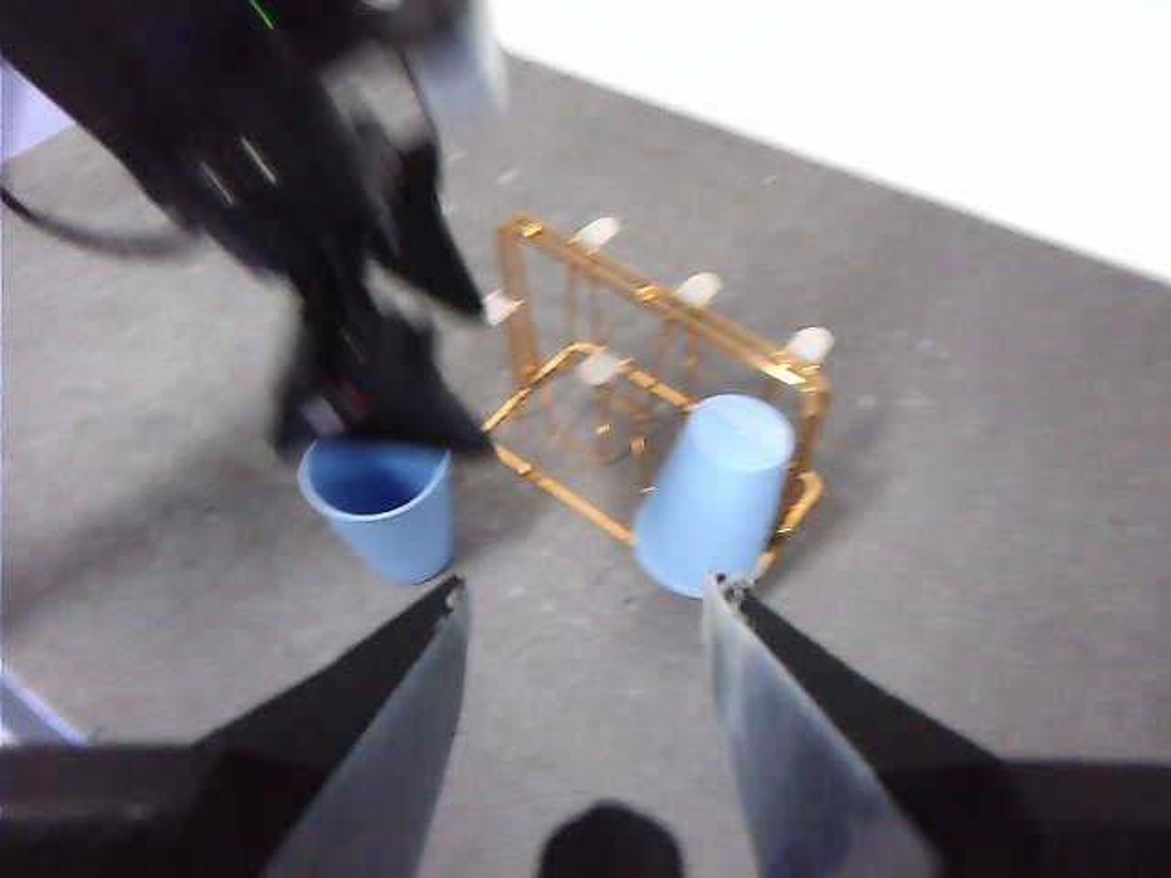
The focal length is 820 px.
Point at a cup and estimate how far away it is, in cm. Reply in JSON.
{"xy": [385, 492], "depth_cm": 54.7}
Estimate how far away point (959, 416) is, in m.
0.634
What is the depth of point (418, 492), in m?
0.547
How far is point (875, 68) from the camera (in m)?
0.744
